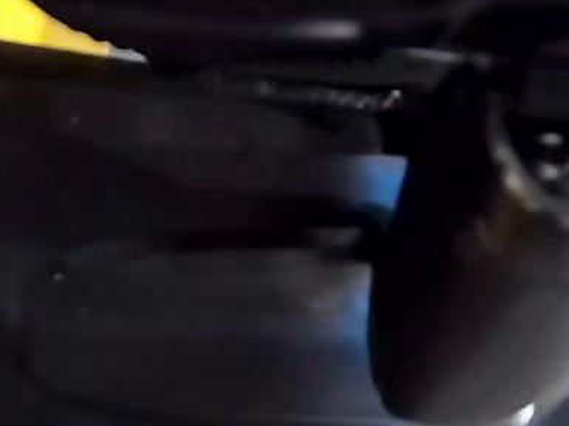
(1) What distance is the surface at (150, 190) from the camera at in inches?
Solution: 4.3 in.
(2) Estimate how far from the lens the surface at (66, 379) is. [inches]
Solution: 4.3 in.
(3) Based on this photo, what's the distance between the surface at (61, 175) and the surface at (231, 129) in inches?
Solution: 1.6 in.
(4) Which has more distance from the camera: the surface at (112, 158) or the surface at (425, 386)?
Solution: The surface at (112, 158).
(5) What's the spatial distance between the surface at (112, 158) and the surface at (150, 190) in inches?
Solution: 0.5 in.
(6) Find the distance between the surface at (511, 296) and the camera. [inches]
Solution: 2.4 in.
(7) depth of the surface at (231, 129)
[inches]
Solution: 4.0 in.
